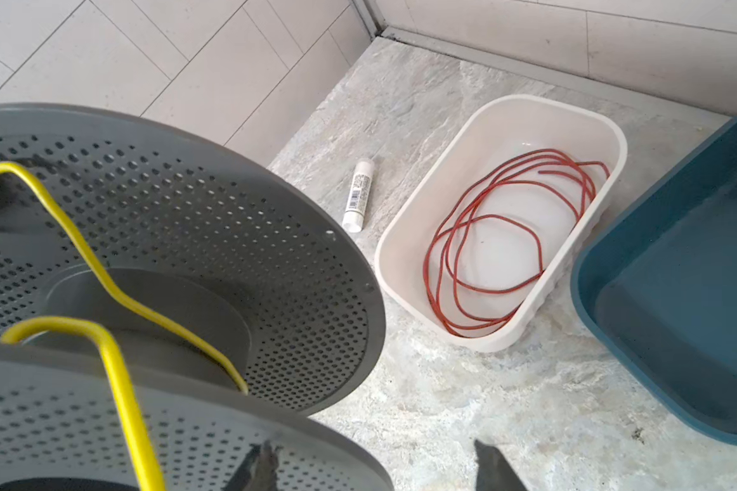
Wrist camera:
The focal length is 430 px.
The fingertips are 31.5cm off the counter.
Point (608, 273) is 1.8cm above the counter.
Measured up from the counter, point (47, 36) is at 29.5cm.
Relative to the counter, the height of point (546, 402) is 0.0cm.
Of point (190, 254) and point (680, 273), point (190, 254) is higher.
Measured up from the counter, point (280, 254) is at 31.0cm.
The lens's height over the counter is 41.1cm.
